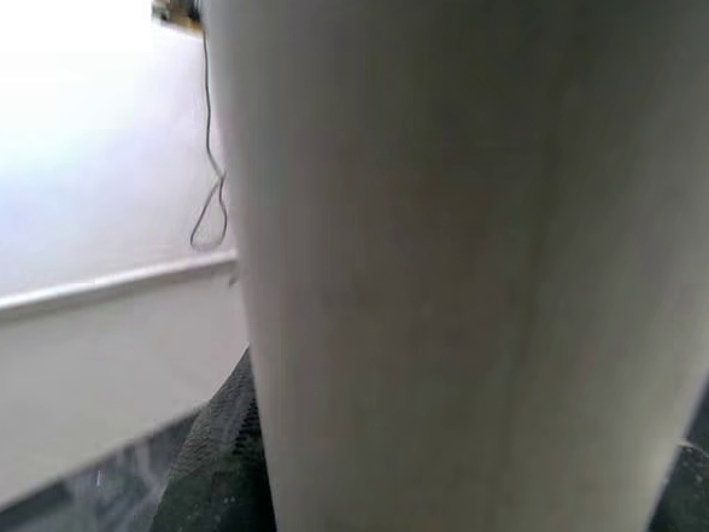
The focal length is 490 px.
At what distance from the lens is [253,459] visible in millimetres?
66

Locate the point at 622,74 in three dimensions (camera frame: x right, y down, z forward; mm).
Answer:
(23, -16, 41)

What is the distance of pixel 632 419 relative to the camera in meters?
0.055

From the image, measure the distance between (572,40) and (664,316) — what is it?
2.9 cm

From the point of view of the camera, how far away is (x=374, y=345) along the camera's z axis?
54mm

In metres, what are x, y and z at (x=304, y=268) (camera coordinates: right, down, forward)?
(-0.006, 0.000, 0.054)

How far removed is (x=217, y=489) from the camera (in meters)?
0.063

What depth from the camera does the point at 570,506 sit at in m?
0.058

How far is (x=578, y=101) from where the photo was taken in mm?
42

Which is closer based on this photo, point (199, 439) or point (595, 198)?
point (595, 198)

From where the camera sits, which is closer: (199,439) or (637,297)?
(637,297)

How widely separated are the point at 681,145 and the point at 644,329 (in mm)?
19

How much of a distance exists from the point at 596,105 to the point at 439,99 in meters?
0.014

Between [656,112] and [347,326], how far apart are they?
36 mm

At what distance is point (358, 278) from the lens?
51 mm

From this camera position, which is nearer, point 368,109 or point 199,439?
point 368,109

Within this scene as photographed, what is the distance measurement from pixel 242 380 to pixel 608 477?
0.051m

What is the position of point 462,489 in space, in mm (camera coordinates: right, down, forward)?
(13, 27, 58)

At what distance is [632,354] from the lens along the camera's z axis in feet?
0.166

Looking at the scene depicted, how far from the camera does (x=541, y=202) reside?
0.045m
